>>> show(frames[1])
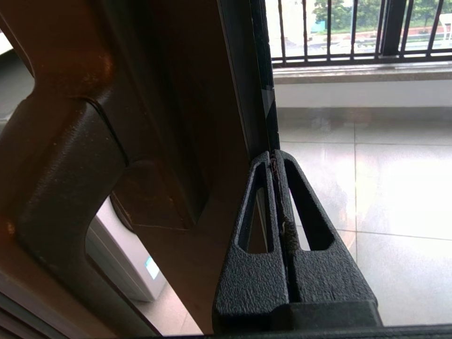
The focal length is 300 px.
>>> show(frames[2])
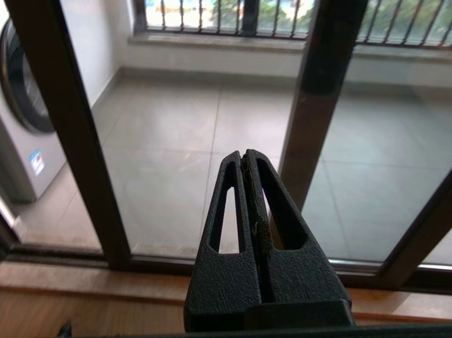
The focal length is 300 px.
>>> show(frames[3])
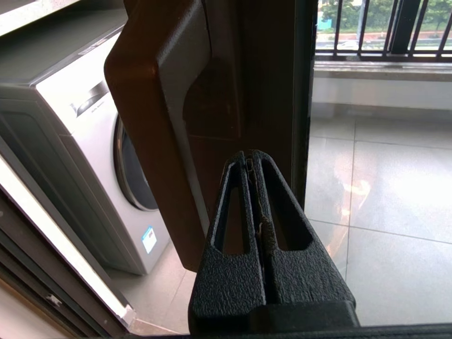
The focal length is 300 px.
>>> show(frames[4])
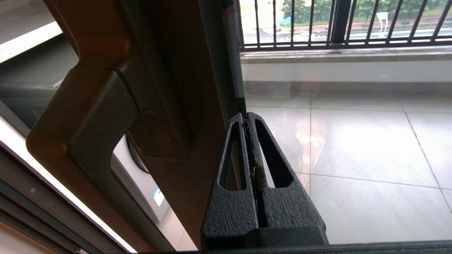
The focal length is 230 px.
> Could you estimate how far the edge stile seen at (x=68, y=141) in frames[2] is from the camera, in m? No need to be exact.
0.7m
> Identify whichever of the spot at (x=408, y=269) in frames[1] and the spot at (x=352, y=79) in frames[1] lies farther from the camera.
the spot at (x=352, y=79) in frames[1]
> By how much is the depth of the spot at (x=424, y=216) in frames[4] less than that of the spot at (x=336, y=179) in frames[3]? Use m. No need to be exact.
0.5m
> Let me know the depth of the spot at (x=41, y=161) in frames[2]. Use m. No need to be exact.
1.3m
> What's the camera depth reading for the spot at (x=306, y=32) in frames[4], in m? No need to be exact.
1.7m
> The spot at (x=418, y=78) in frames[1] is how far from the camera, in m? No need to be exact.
1.5m
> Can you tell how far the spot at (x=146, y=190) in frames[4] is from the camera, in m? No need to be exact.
1.0m
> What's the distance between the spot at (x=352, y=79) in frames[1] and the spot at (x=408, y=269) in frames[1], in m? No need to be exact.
1.0m
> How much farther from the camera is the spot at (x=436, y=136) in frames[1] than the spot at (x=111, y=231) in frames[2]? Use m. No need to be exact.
0.6m
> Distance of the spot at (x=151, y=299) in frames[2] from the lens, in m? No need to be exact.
1.0m
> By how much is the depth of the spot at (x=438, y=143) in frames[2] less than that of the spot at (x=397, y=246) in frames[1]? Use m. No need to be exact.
0.5m
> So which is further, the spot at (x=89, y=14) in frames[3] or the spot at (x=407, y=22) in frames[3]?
the spot at (x=407, y=22) in frames[3]
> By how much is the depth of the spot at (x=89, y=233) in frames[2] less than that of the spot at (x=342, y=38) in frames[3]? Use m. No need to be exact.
0.5m
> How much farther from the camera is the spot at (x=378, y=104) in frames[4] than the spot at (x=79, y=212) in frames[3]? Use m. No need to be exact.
0.6m
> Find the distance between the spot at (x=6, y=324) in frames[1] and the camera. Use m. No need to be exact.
0.6m
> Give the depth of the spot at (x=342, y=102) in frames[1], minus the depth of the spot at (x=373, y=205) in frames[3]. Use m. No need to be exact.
0.4m
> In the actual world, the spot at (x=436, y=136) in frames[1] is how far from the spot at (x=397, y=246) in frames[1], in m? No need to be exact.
0.7m
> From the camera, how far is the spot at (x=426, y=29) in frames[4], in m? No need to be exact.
1.4m
